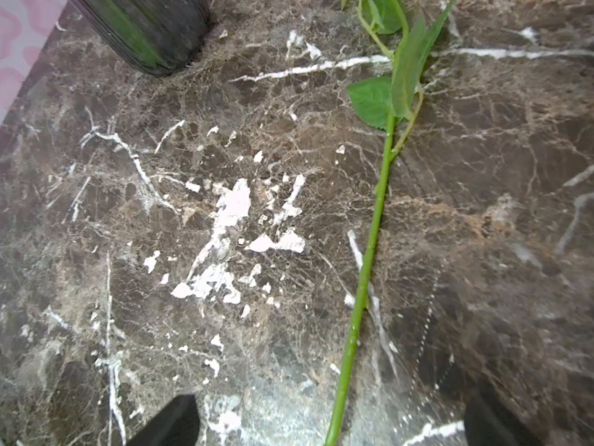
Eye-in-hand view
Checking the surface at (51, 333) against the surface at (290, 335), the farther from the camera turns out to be the surface at (51, 333).
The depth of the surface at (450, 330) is 164 millimeters.
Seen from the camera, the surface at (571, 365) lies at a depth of 136 millimeters.
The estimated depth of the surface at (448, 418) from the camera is 153 millimeters.
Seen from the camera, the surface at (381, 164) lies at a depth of 210 millimeters.
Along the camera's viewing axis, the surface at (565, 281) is 146 millimeters out.
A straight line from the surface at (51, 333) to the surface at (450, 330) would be 360 millimeters long.
